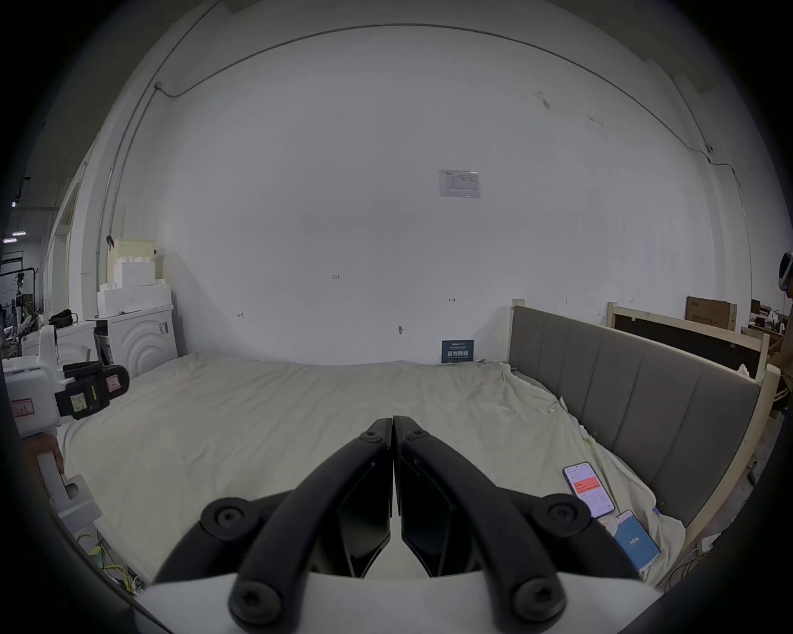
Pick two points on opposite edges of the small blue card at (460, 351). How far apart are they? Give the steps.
True span ≈ 17.7 cm
Endpoints: (441, 351), (473, 351)
Span in the image = 473 − 441 = 32 px
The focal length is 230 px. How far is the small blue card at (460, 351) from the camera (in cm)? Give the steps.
Depth = focal length × true span ÷ span in the image = 230 × 17.7 ÷ 32 = 127.2 cm
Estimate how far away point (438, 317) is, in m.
1.217
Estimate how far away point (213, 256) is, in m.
1.196
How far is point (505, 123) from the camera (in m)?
1.024
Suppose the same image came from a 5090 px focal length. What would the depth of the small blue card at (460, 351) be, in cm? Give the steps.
Depth = focal length × true span ÷ span in the image = 5090 × 17.7 ÷ 32 = 2815.4 cm
